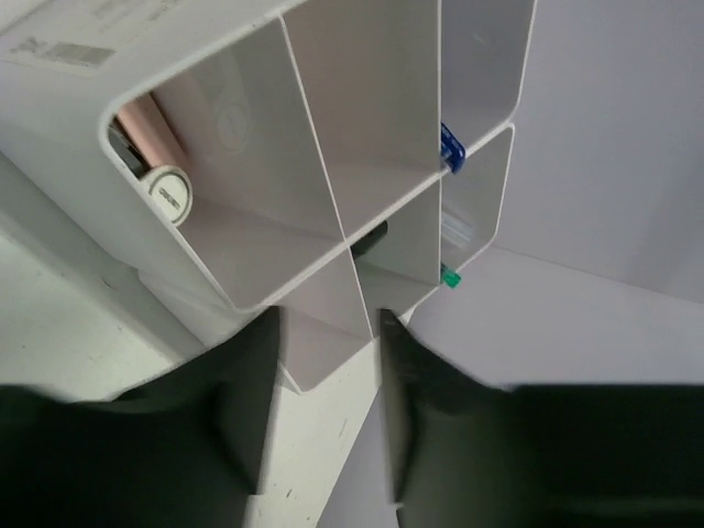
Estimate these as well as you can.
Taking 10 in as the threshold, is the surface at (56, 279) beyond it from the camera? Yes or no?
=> No
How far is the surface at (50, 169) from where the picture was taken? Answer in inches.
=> 5.1 in
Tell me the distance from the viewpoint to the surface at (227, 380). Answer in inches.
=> 3.3 in
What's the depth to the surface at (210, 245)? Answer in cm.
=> 18.7 cm
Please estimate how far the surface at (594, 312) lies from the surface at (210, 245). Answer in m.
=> 0.767 m
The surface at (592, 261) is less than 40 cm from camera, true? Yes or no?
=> No
